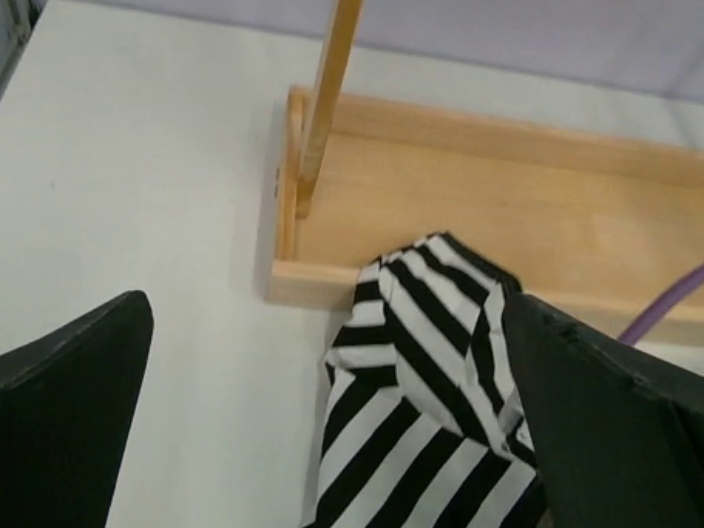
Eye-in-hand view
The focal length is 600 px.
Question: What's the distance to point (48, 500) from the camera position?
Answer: 9.9 centimeters

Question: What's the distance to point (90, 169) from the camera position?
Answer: 57.4 centimeters

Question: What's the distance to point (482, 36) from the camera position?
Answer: 76.2 centimeters

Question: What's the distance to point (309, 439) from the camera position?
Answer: 48.5 centimeters

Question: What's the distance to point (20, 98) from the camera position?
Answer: 60.3 centimeters

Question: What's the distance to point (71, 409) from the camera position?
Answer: 10.6 centimeters

